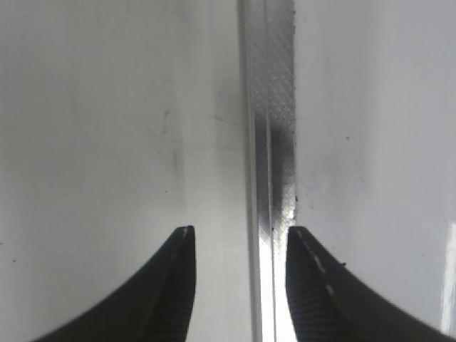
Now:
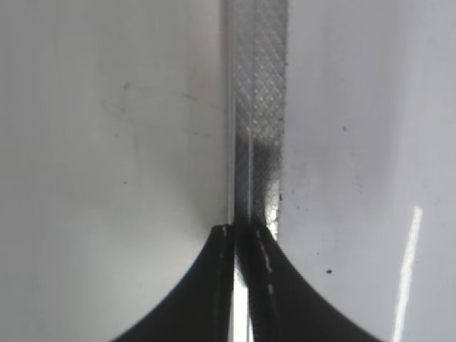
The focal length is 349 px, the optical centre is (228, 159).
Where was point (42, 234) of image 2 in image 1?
[102, 236]
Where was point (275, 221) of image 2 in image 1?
[293, 219]
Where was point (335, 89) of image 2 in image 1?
[337, 105]
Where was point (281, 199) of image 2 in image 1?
[297, 200]
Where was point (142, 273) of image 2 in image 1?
hidden
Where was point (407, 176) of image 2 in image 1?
[406, 176]
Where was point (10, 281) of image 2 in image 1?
[76, 277]
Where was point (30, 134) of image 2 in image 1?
[93, 155]
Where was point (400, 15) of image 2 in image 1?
[387, 41]
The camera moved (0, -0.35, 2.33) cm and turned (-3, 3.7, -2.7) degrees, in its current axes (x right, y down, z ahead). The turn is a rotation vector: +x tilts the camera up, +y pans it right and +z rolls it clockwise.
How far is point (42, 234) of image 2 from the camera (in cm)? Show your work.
In image 1: (102, 236)
Lens distortion: small
Without the rotation = (102, 236) rotated by (3, -3.7, 2.7) degrees = (74, 212)
Shift in x = 74 − 42 = 32 px
Pixels from centre = 74 − 228 = -154 px
Depth = (focal length × move right − pixels from centre × move ahead) ÷ shift = (349 × 0 − (-154) × 2.33) ÷ 32 = (0 − (-358.82)) ÷ 32 = 358.82 ÷ 32 = 11.2 cm
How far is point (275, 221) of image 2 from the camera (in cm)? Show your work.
In image 1: (293, 219)
Lens distortion: small
Without the rotation = (293, 219) rotated by (3, -3.7, 2.7) degrees = (267, 202)
Shift in y = 202 − 221 = -19 px
Pixels from centre = 202 − 159 = 43 px
Depth = (focal length × move down − pixels from centre × move ahead) ÷ shift = (349 × (-0.35) − 43 × 2.33) ÷ (-19) = (-122.15 − 100.19) ÷ (-19) = -222.34 ÷ (-19) = 11.7 cm
